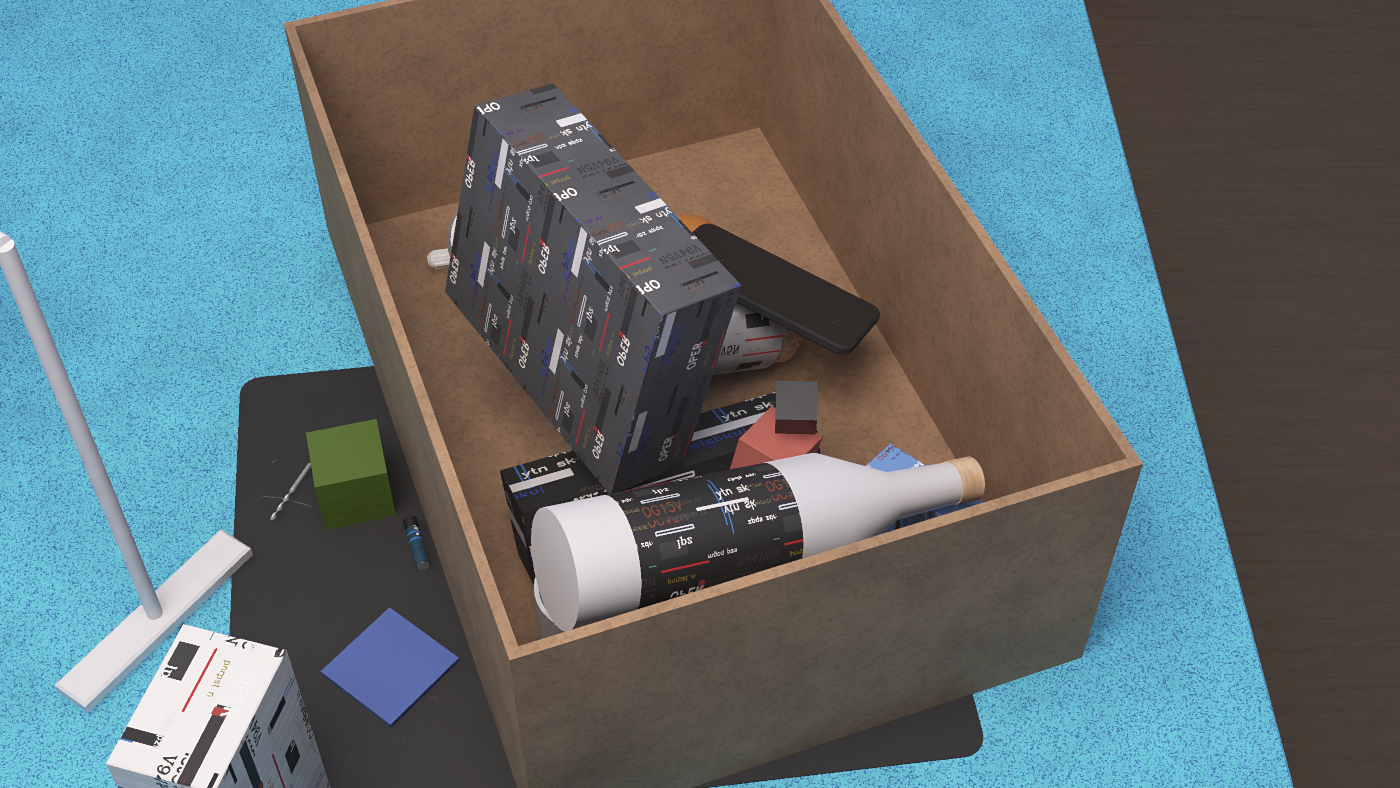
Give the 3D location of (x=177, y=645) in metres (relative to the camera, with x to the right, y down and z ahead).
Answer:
(-0.307, 0.148, 1.048)

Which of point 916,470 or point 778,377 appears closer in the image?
point 916,470

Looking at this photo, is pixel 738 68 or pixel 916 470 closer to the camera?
pixel 916 470

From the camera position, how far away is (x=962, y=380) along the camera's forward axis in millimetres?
1305

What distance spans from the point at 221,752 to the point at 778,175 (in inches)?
30.09

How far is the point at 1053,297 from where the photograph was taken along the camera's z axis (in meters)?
1.475

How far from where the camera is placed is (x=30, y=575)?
1290 millimetres

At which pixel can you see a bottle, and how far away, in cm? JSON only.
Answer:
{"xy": [722, 528], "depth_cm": 107.7}

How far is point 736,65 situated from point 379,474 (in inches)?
19.71

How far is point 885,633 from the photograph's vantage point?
112.3 cm

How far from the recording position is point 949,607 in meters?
1.128

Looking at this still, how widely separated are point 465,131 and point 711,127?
0.228m

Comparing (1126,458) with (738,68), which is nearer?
(1126,458)

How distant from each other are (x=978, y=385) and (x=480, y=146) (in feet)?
1.282

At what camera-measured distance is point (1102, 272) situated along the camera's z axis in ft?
4.902

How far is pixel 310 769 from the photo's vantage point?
44.50 inches

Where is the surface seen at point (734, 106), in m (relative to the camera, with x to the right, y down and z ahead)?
(0.030, -0.254, 1.575)

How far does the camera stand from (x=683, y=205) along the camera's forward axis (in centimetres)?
153.9
